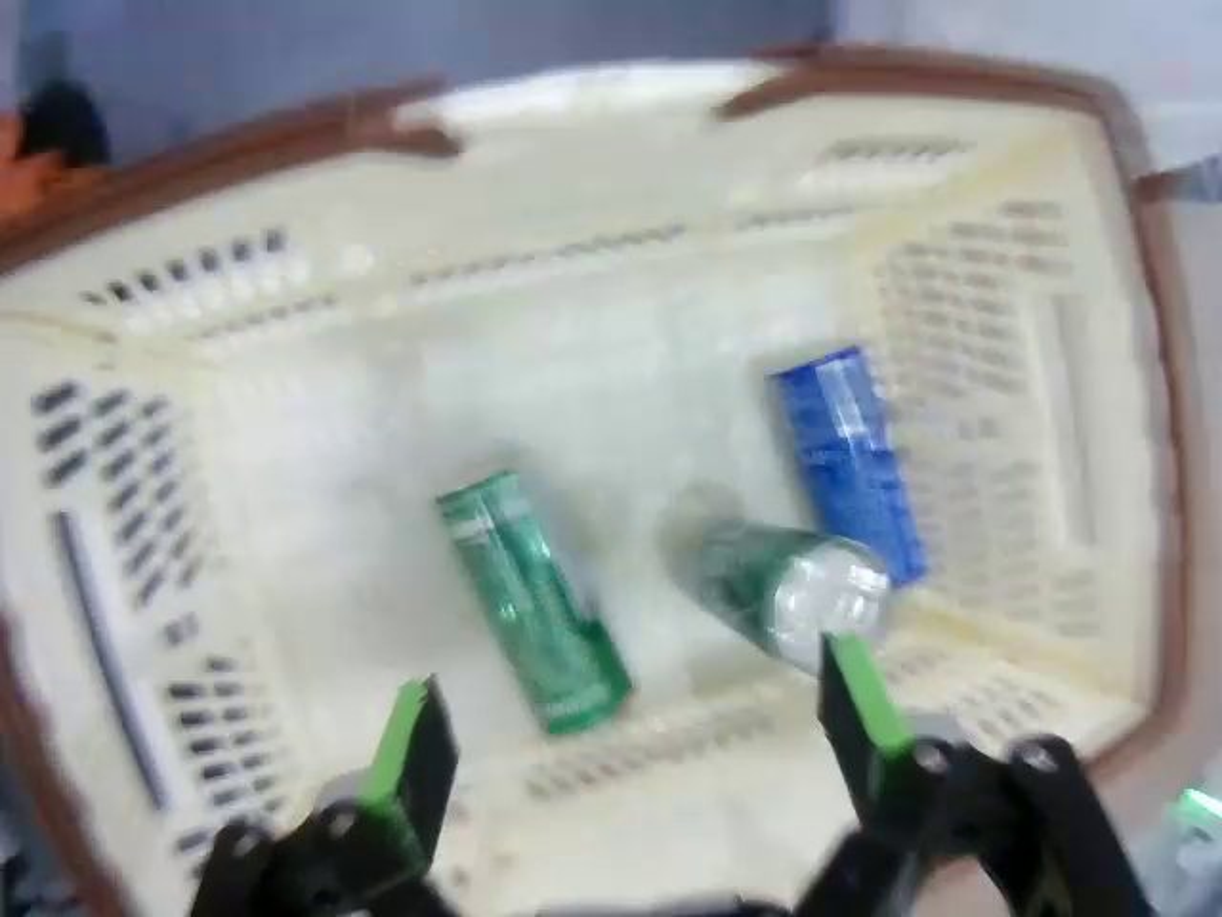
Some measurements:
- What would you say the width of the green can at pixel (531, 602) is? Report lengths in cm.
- It's about 4.2 centimeters across.
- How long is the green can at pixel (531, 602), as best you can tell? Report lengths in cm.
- Probably 12.9 centimeters.
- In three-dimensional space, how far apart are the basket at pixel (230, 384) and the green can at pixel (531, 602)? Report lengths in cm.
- Around 18.3 centimeters.
